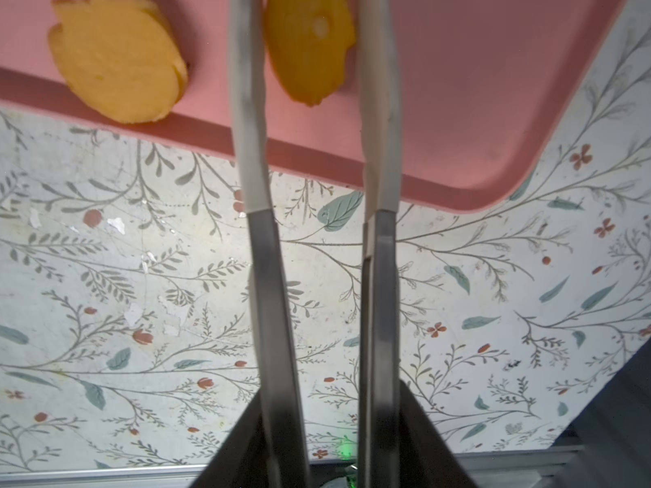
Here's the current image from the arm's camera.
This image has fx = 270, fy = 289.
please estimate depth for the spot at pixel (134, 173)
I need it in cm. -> 13.8
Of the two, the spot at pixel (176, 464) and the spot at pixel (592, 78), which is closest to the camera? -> spot at pixel (592, 78)
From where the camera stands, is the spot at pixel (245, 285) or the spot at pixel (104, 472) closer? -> spot at pixel (245, 285)
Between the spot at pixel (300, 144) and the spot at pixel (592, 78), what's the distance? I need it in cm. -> 15.7
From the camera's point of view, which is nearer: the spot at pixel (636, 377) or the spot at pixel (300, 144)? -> spot at pixel (300, 144)
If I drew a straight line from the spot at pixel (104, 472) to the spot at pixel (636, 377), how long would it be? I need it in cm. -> 55.1
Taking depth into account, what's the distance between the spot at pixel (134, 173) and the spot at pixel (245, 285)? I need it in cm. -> 8.0
